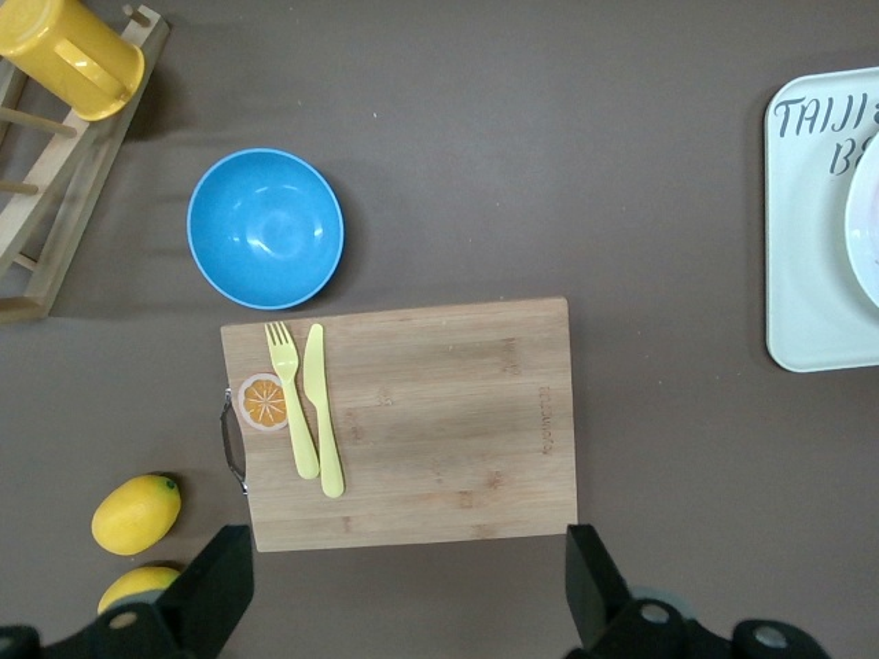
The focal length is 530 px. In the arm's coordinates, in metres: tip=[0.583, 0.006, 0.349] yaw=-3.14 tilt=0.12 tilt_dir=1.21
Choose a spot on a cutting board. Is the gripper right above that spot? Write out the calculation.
Cutting board: at (449, 397)
Going straight down, the gripper lands at: (448, 329)
Gap right in the picture ~ 0.001 m
Gap up in the picture ~ -0.065 m
Picture right, in the arm's axes = (cos(yaw), sin(yaw)) = (cos(-3.14), sin(-3.14)) = (-1.000, -0.002)
Picture up, in the arm's axes = (-sin(yaw), cos(yaw)) = (0.002, -1.000)
Move = gap right * picture right + gap up * picture up = 0.001 * (-1.000, -0.002) + (-0.065) * (0.002, -1.000) = (-0.001, 0.065) m
Goal = tip + move = (0.583, 0.006) + (-0.001, 0.065) = (0.582, 0.071) m
Length of the move = sqrt((-0.001)**2 + 0.065**2) = 0.065 m
Lined up (within 0.02 m)? 0.065 >= 0.02, so no
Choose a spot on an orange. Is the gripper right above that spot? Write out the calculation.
Orange: at (261, 404)
Going straight down, the gripper lands at: (448, 329)
Gap right in the picture ~ -0.181 m
Gap up in the picture ~ -0.071 m
Picture right, in the arm's axes = (cos(yaw), sin(yaw)) = (cos(-3.14), sin(-3.14)) = (-1.000, -0.002)
Picture up, in the arm's axes = (-sin(yaw), cos(yaw)) = (0.002, -1.000)
Move = gap right * picture right + gap up * picture up = -0.181 * (-1.000, -0.002) + (-0.071) * (0.002, -1.000) = (0.181, 0.071) m
Goal = tip + move = (0.583, 0.006) + (0.181, 0.071) = (0.764, 0.077) m
Length of the move = sqrt(0.181**2 + 0.071**2) = 0.194 m
Lined up (within 0.02 m)? 0.194 >= 0.02, so no
